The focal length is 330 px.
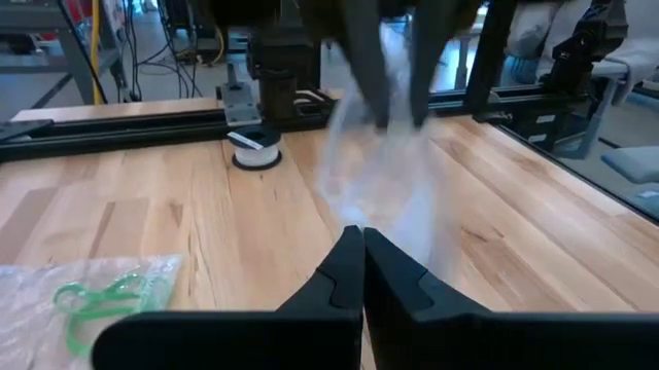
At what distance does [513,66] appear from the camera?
143.8cm

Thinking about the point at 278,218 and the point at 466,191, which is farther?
the point at 466,191

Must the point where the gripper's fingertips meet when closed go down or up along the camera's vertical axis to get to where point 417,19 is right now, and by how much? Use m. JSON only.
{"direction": "up", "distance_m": 0.083}

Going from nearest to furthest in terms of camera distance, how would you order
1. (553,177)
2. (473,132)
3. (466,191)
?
(466,191)
(553,177)
(473,132)

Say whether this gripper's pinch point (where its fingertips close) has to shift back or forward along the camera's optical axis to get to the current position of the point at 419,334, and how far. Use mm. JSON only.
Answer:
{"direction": "back", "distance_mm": 57}

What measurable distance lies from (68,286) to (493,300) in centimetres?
35.6

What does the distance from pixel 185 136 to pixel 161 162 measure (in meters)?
0.062

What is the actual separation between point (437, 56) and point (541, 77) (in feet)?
2.460

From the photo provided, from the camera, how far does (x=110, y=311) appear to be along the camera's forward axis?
256mm

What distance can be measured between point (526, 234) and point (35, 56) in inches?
155.12

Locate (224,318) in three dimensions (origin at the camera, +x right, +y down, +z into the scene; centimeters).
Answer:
(-1.1, 1.3, 3.4)

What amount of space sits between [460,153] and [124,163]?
465 mm

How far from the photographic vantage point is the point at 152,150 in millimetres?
460

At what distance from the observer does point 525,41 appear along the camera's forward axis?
1.268 metres

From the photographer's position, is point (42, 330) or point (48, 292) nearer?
point (42, 330)

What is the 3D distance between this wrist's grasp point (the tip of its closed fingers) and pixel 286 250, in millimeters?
221

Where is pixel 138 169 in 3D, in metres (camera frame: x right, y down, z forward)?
(-0.247, -0.024, 0.423)

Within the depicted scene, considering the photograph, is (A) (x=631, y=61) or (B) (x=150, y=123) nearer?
(B) (x=150, y=123)

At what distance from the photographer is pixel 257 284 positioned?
0.286 metres

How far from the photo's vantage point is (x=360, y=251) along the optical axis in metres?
0.084

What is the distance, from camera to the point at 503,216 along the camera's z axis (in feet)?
1.233

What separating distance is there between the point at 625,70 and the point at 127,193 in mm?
1336

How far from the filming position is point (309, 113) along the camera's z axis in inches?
21.79

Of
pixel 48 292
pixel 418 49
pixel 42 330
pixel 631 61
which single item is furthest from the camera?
pixel 631 61

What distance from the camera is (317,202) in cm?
38.1

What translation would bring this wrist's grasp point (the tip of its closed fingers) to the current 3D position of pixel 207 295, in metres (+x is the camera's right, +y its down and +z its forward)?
(-0.113, 0.070, 0.164)

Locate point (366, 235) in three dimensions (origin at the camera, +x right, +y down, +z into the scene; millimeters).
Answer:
(10, 14, 96)
